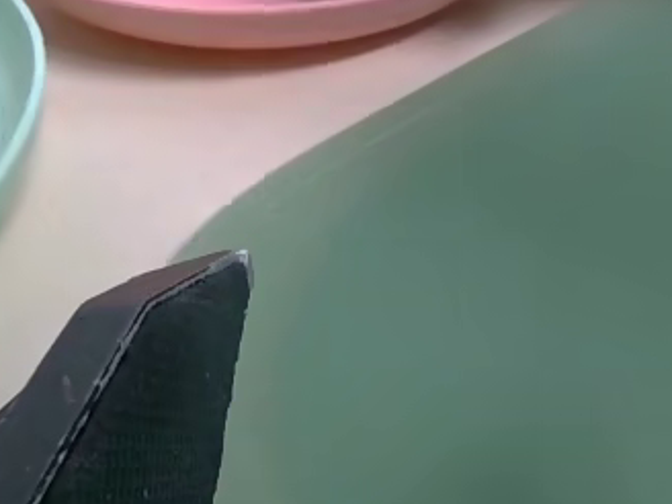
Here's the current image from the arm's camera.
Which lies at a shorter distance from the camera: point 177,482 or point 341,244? Point 177,482
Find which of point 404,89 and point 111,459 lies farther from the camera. Point 404,89
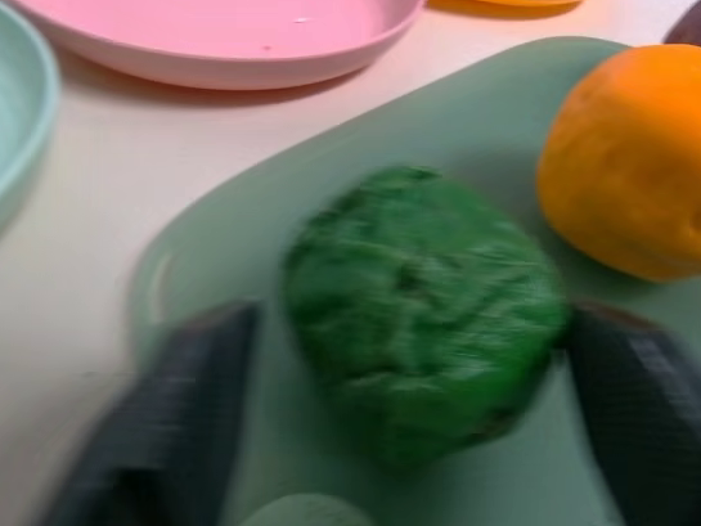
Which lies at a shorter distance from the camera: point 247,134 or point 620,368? Point 620,368
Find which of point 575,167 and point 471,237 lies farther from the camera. Point 575,167
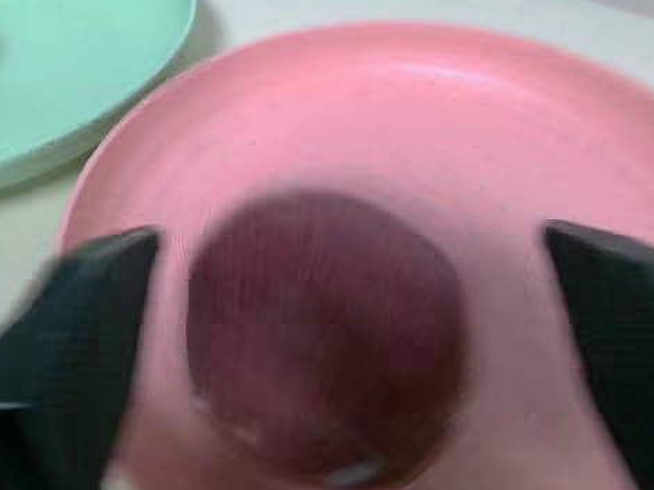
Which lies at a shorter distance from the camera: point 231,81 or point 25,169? Point 25,169
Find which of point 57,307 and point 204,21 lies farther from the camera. Point 204,21
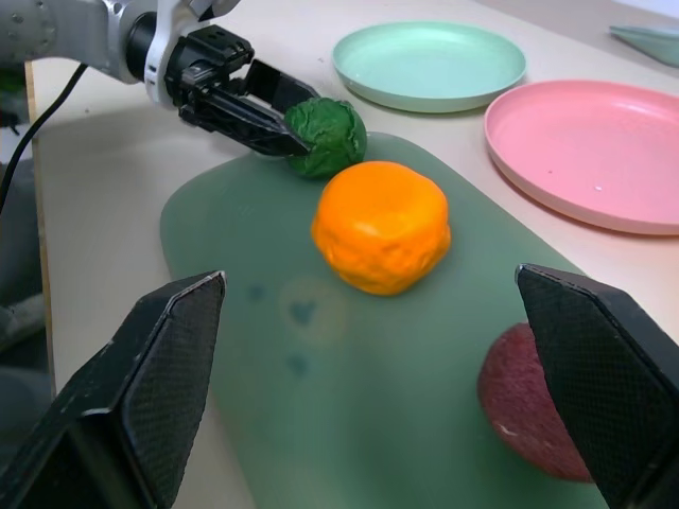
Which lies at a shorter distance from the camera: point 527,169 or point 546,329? Point 546,329
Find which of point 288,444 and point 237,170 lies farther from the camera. Point 237,170
